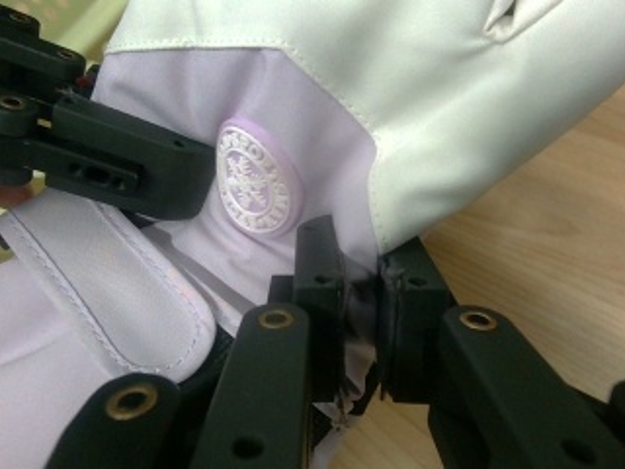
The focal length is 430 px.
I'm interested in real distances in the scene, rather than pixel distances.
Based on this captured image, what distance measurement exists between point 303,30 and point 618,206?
0.599ft

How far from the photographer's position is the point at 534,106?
7.1 centimetres

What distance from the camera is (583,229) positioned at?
192mm

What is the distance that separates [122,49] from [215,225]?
5.6 centimetres

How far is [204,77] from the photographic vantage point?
100 millimetres

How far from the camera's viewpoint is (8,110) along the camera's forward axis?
91 mm

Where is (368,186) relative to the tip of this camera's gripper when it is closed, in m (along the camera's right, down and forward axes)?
(0.003, -0.016, -0.026)

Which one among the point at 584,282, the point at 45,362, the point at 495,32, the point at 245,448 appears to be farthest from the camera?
the point at 584,282

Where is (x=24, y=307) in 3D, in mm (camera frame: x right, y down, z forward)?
(-67, 17, 97)

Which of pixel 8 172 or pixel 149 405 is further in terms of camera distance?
pixel 8 172

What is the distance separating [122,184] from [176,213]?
13 mm

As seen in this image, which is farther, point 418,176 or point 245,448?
point 418,176

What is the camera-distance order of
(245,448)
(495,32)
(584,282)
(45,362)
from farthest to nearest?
(584,282) → (45,362) → (495,32) → (245,448)

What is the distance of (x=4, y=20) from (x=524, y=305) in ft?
0.708

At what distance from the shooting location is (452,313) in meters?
0.073

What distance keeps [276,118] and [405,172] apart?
0.028 meters

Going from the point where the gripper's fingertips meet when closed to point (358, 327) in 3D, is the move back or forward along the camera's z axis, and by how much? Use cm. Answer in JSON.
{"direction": "back", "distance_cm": 2.2}

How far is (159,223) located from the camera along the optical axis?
0.327 ft

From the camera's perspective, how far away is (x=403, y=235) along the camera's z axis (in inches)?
3.46

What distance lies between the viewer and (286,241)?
9.4cm

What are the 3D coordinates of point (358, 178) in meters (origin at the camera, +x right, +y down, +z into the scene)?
(0.009, -0.012, 0.088)

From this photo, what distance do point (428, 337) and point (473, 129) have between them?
0.126ft

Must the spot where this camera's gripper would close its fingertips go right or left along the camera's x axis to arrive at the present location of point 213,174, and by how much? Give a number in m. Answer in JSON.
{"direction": "left", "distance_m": 0.031}

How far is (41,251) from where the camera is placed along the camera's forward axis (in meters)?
0.091

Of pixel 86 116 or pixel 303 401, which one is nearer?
pixel 303 401

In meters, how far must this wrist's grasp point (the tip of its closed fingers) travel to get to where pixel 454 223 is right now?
0.117

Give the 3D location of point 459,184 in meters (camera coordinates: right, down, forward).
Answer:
(0.028, -0.009, 0.081)
